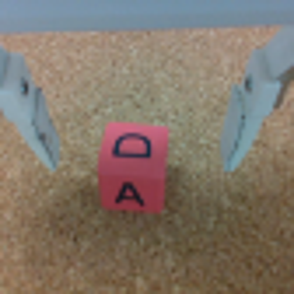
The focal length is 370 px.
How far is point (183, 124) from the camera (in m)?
0.253
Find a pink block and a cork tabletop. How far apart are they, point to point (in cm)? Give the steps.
Pink block: at (138, 169), depth ≈ 17.8 cm
Cork tabletop: at (159, 253), depth ≈ 19.4 cm
Offset across the image ≈ 4.6 cm
Depth offset = 19.4 − 17.8 = 1.6 cm
Total distance = √(offset across the image² + depth offset²) = √(4.6² + 1.6²) = 4.9 cm
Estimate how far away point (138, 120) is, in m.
0.254
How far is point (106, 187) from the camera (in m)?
0.187
